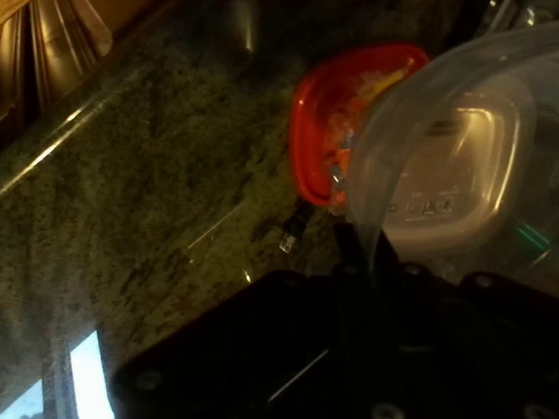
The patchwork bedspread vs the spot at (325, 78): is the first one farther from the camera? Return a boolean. I don't see any patchwork bedspread in this image.
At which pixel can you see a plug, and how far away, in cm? (290, 235), 47 cm
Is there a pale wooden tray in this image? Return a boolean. false
